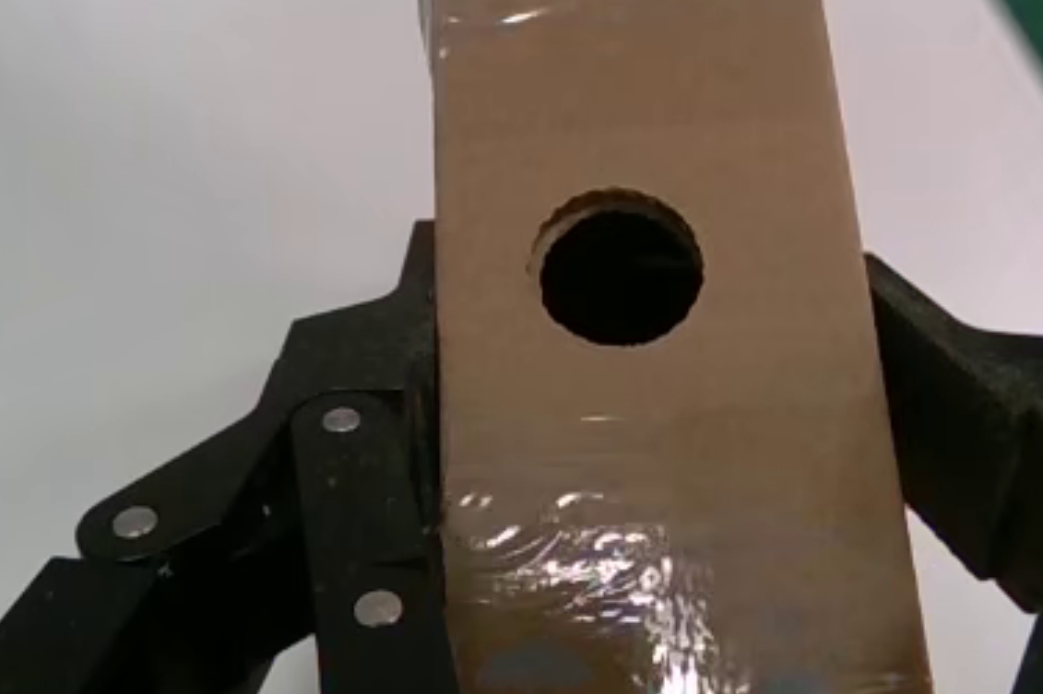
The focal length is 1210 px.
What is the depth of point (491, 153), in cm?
13.8
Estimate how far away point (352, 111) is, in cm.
41.0
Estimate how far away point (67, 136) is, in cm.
39.5
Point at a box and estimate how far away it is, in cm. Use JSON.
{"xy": [632, 48], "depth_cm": 14.4}
